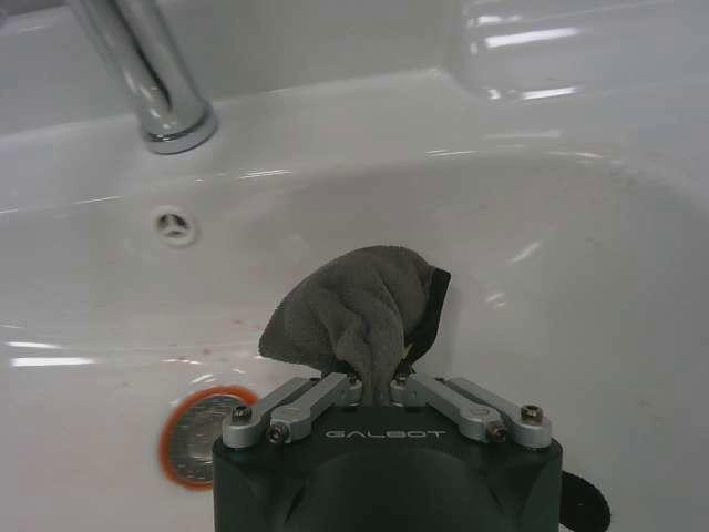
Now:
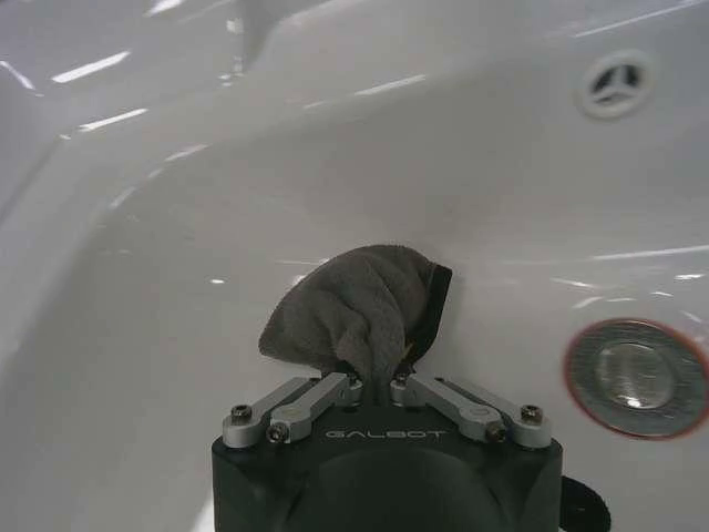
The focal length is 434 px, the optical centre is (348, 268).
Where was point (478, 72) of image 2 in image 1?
[73, 194]
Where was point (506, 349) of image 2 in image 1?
[122, 411]
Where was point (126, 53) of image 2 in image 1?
out of view
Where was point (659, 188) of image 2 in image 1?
[219, 287]
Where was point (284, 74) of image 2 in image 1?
out of view
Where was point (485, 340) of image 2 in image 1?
[108, 404]
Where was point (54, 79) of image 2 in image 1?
out of view
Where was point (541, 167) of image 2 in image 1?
[134, 266]
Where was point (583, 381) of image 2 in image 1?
[168, 436]
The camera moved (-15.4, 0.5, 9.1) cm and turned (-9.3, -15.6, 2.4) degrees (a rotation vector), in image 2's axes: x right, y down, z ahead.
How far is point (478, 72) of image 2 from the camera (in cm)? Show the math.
In image 1: (73, 194)
Lens distortion: small
Without the rotation = (73, 194) rotated by (9.3, 15.6, -2.4) degrees = (207, 141)
Shift in x = 207 − 478 = -271 px
Pixels from centre = 207 − 348 = -141 px
Depth = (focal length × move right − pixels from centre × move ahead) / shift = (434 × (-15.4) − (-141) × 9.1) / (-271) = (-6683.6 − (-1283.1)) / (-271) = -5400.5 / (-271) = 19.9 cm
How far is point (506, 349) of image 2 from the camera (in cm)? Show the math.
In image 1: (122, 411)
Lens distortion: small
Without the rotation = (122, 411) rotated by (9.3, 15.6, -2.4) degrees = (266, 332)
Shift in x = 266 − 506 = -240 px
Pixels from centre = 266 − 348 = -82 px
Depth = (focal length × move right − pixels from centre × move ahead) / shift = (434 × (-15.4) − (-82) × 9.1) / (-240) = (-6683.6 − (-746.2)) / (-240) = -5937.4 / (-240) = 24.7 cm
